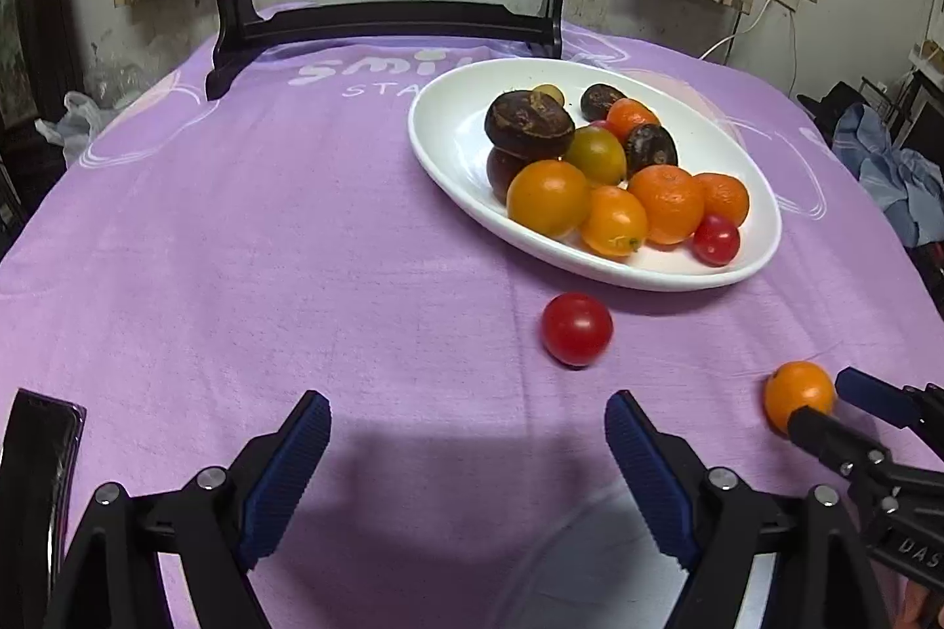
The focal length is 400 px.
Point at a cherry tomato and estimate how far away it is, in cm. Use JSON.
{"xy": [576, 329], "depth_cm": 15.3}
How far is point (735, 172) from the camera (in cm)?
25.0
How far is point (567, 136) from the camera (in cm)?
17.2
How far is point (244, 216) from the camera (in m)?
0.206
